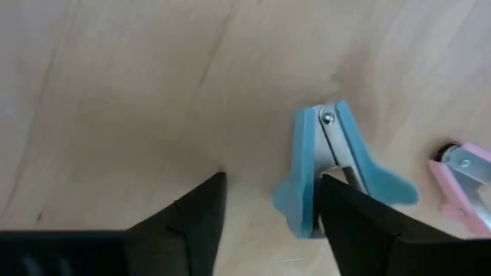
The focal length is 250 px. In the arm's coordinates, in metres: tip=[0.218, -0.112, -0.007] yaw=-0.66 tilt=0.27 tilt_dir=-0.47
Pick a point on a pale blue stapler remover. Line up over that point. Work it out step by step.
Pale blue stapler remover: pixel (304, 157)
Spot straight below the gripper: (266, 178)
Offset right in the picture ≈ 0.009 m
Offset up in the picture ≈ 0.017 m
Picture right, in the arm's axes = (cos(yaw), sin(yaw)) = (cos(-0.66), sin(-0.66)) = (0.790, -0.613)
Picture up, in the arm's axes = (-sin(yaw), cos(yaw)) = (0.613, 0.790)
Move = offset right * picture right + offset up * picture up = 0.009 * (0.790, -0.613) + 0.017 * (0.613, 0.790) = (0.018, 0.008) m
Target = tip + move = (0.218, -0.112) + (0.018, 0.008) = (0.236, -0.104) m
Distance to move = sqrt(0.018^2 + 0.008^2) = 0.01970 m
Lined up before the move (within 0.02 m)? 0.01970 < 0.02, so yes
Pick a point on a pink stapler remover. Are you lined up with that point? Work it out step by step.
Pink stapler remover: pixel (464, 180)
Spot straight below the gripper: (266, 178)
Offset right in the picture ≈ 0.103 m
Offset up in the picture ≈ -0.007 m
Picture right, in the arm's axes = (cos(yaw), sin(yaw)) = (cos(-0.66), sin(-0.66)) = (0.790, -0.613)
Picture up, in the arm's axes = (-sin(yaw), cos(yaw)) = (0.613, 0.790)
Move = offset right * picture right + offset up * picture up = 0.103 * (0.790, -0.613) + (-0.007) * (0.613, 0.790) = (0.077, -0.069) m
Target = tip + move = (0.218, -0.112) + (0.077, -0.069) = (0.295, -0.181) m
Distance to move = sqrt(0.077^2 + (-0.069)^2) = 0.103 m
Lined up (within 0.02 m)? 0.103 >= 0.02, so no
